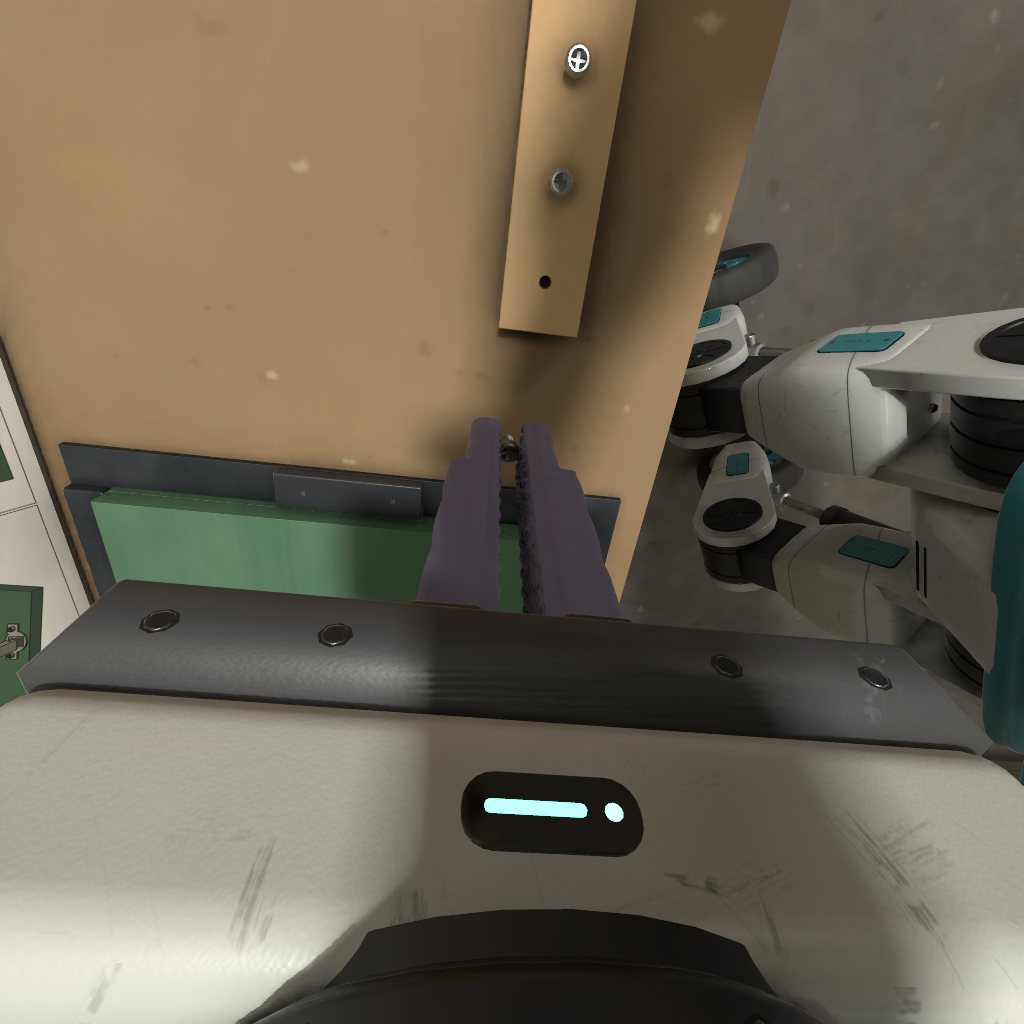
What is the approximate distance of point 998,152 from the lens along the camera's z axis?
89.3 centimetres

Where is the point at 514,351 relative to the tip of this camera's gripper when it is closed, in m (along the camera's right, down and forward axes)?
(0.003, -0.053, 0.041)

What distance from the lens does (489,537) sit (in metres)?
0.12

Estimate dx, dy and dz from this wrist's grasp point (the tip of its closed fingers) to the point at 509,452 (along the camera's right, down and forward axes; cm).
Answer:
(0.1, 0.2, -0.2)

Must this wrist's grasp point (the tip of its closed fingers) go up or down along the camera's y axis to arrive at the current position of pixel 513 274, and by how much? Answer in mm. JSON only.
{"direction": "up", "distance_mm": 75}

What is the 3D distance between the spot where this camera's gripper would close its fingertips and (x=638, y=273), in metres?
0.11

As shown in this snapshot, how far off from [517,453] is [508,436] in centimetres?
1.4

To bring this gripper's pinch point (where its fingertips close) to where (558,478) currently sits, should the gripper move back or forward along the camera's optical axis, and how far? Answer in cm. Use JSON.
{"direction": "back", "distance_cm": 5.2}

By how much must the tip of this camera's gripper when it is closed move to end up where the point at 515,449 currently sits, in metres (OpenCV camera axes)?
(0.003, 0.002, -0.006)

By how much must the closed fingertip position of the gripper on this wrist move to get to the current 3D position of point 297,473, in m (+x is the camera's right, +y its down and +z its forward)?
(-0.113, 0.006, 0.059)

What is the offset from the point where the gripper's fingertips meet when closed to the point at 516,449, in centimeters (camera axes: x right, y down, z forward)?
(0.3, 0.2, -0.6)

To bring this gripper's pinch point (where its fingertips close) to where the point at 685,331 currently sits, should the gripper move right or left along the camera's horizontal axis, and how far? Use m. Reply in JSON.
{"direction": "right", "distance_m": 0.087}

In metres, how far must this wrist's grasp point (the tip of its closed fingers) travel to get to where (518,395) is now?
0.06

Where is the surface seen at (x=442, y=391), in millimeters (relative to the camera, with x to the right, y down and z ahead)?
(-36, -62, 257)

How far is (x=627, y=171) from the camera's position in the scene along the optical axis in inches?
8.37

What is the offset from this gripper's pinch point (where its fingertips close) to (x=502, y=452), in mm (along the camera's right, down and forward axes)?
(-2, 2, -3)

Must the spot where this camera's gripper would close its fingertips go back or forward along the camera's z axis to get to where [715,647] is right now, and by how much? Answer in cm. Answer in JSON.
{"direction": "back", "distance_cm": 12.7}

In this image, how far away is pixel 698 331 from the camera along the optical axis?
2.375ft
